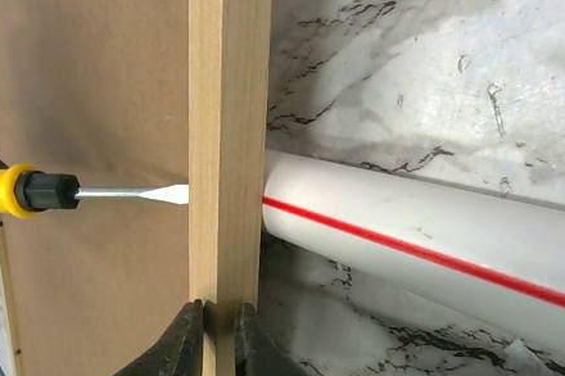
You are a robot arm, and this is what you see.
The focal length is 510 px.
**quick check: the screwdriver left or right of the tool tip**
For the screwdriver, it's left.

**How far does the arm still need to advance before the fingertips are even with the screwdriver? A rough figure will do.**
About 5cm along the axis.

